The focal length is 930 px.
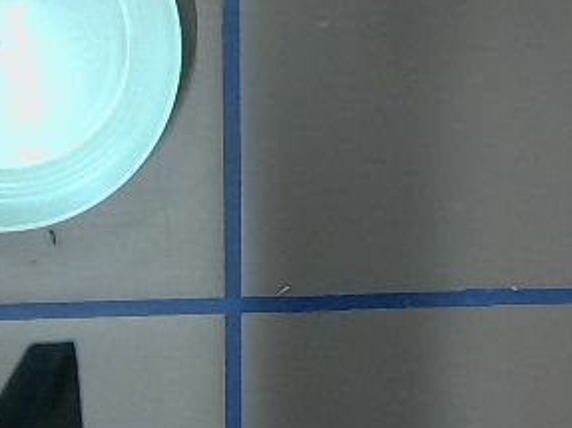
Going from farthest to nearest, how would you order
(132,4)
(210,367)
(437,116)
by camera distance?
(210,367) > (437,116) > (132,4)

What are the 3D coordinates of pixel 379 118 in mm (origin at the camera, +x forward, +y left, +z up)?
(521, -52, 54)

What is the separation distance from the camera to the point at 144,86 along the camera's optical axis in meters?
0.494

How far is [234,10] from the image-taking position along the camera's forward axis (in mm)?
499

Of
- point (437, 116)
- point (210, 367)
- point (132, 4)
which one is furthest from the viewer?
point (210, 367)

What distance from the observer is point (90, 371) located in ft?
1.818

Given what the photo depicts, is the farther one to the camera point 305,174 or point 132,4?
point 305,174

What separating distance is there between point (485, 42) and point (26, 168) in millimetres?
261

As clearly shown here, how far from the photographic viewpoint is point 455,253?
54.7 centimetres

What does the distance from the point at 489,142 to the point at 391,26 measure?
0.287 feet

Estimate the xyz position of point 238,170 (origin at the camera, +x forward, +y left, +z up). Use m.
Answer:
(0.525, 0.027, 0.025)

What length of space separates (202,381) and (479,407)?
0.168 metres

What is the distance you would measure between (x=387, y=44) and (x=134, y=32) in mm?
138

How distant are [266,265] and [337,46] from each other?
13.2cm

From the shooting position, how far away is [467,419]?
0.578 meters

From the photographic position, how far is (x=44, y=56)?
0.493 m

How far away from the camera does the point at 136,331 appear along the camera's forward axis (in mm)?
549

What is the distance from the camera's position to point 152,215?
52.9 centimetres

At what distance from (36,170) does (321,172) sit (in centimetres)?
15.7

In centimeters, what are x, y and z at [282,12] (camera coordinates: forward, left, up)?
(50.1, 0.2, 11.0)

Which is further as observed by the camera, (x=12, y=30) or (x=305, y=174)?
(x=305, y=174)

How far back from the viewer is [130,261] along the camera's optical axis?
0.536 m

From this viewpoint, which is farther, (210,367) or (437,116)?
(210,367)
